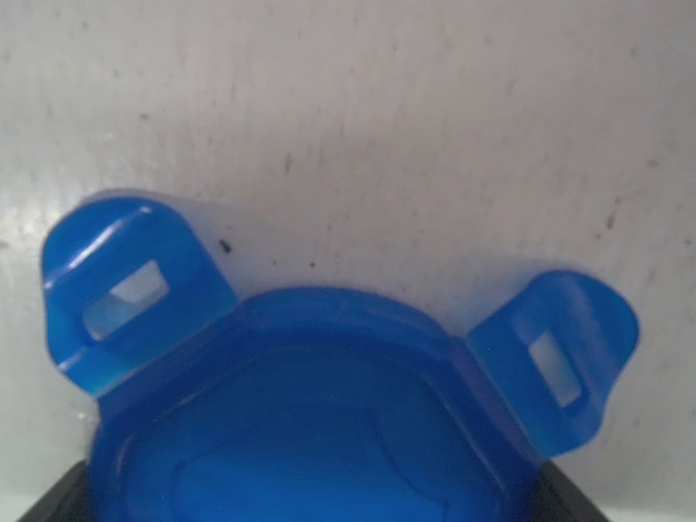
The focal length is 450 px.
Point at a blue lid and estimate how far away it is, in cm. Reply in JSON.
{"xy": [324, 501], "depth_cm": 7.9}
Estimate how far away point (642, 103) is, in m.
0.066
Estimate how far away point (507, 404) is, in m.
0.079
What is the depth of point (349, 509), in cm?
7.9
